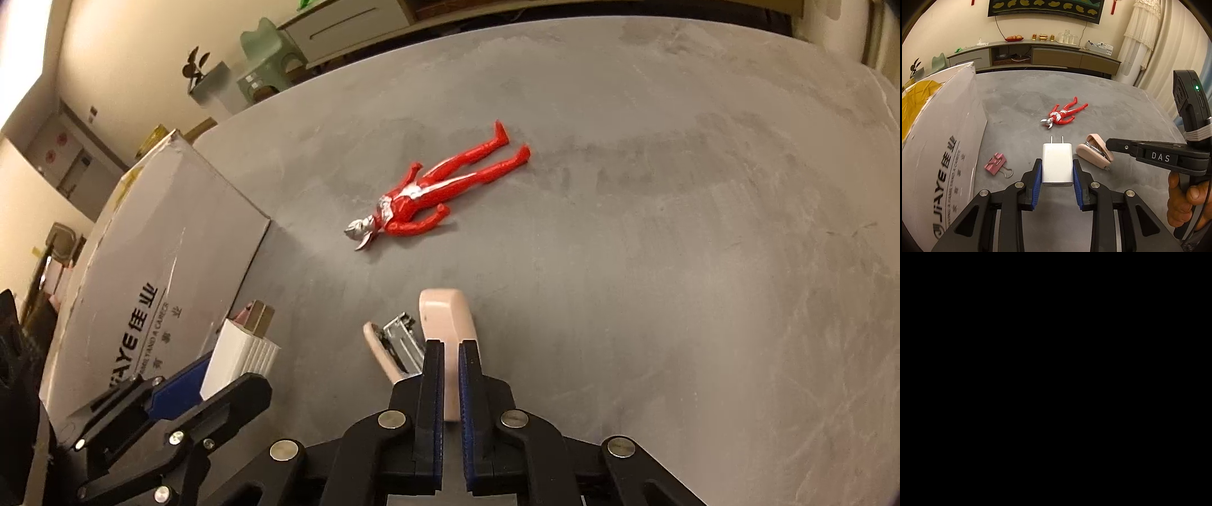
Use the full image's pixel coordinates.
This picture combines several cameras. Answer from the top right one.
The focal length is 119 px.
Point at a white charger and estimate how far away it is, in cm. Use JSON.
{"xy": [1057, 162], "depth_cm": 11.1}
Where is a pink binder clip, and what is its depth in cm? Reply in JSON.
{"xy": [995, 163], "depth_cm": 14.5}
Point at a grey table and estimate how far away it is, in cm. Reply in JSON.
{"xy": [1115, 108], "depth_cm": 30.6}
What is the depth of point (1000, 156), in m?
0.151
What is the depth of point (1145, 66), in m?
1.180
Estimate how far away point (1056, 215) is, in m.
0.125
